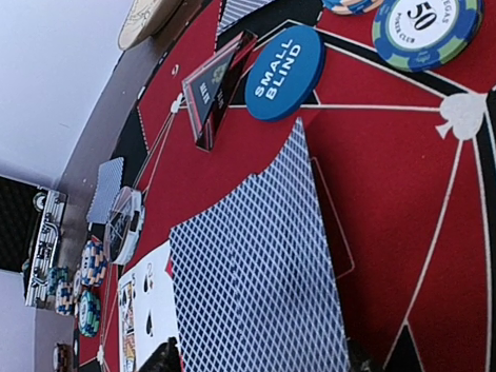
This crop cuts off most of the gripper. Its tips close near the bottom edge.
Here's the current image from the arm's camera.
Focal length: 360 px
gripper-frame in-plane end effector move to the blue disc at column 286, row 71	1.3 centimetres to the right, then 6.4 centimetres up.
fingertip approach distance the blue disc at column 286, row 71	9.4 centimetres.
